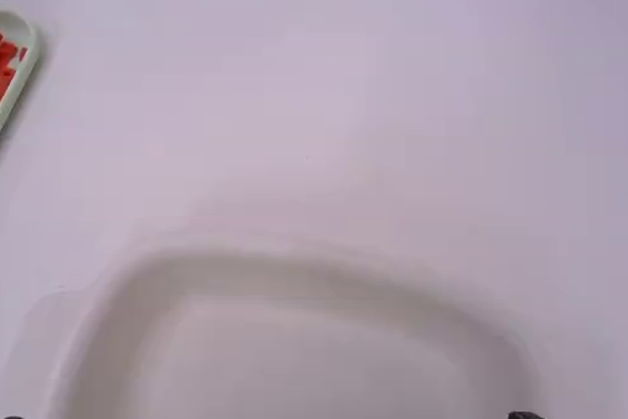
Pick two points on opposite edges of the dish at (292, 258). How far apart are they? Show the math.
True span ≈ 18.5 cm
Edge pixels: (54, 402), (531, 402)
Apparent span = 531 − 54 = 477 px
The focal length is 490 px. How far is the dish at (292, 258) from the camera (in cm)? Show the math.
Distance from the camera = focal length × true span / apparent span = 490 × 18.5 / 477 = 19.0 cm
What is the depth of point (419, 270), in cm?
23.8
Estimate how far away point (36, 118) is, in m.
0.299
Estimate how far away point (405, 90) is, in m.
0.276
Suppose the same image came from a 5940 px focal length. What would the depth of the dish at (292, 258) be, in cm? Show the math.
Distance from the camera = focal length × true span / apparent span = 5940 × 18.5 / 477 = 230.4 cm
